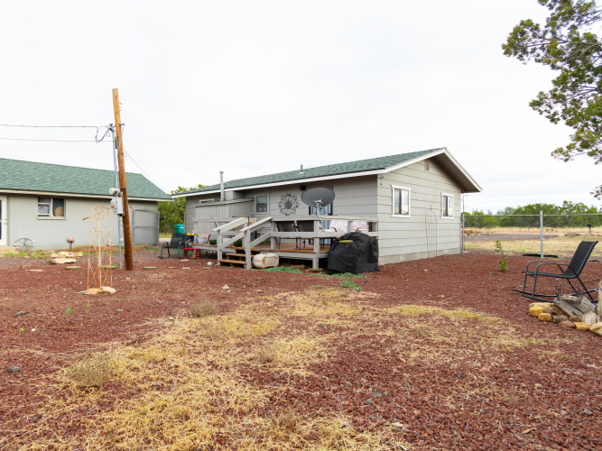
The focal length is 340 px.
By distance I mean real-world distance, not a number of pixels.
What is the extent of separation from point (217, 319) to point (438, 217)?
1116cm

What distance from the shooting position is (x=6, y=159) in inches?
610

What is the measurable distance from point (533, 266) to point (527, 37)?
6.26m

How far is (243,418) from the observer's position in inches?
82.5

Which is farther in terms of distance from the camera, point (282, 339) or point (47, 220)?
point (47, 220)

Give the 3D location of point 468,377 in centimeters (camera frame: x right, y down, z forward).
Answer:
(130, 119, 282)

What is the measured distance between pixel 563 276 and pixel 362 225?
5.24m

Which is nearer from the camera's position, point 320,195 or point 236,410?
point 236,410

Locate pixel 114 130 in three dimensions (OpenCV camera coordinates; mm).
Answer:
(-4993, -2540, 8680)

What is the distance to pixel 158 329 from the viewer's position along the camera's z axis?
3830 mm

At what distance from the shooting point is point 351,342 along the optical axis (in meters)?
3.60

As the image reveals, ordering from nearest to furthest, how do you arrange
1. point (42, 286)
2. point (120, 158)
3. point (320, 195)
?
point (42, 286)
point (120, 158)
point (320, 195)

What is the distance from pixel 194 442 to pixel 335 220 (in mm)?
8469

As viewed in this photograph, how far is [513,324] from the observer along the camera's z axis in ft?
14.6

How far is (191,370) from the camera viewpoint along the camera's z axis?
2.75m

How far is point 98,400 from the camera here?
7.28 feet

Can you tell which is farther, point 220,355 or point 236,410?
point 220,355

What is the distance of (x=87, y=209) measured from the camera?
15363 millimetres

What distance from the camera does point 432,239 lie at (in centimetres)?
1317

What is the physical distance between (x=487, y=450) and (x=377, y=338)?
1830mm

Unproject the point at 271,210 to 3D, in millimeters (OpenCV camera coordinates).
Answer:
(-1174, -567, 12900)

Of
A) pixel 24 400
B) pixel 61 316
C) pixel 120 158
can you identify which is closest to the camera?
pixel 24 400

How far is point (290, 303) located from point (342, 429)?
11.1 ft
